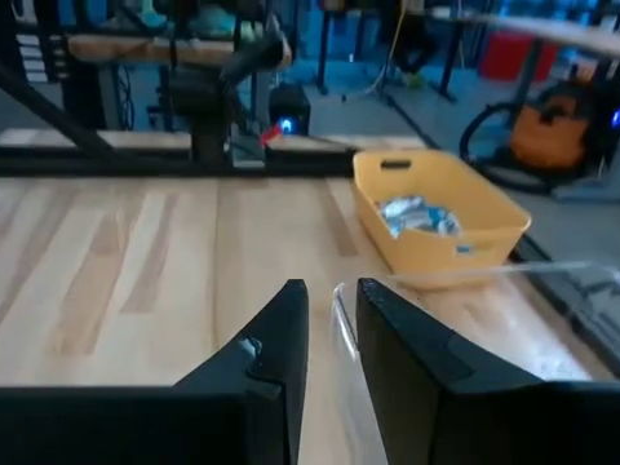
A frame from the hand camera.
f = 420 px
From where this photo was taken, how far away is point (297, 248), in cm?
49.5 cm
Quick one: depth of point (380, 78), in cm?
425.4 cm
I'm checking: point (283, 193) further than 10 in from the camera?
Yes
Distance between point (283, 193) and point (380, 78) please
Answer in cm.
401.4 cm
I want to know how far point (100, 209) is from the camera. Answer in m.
0.531 m
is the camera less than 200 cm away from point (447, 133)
No
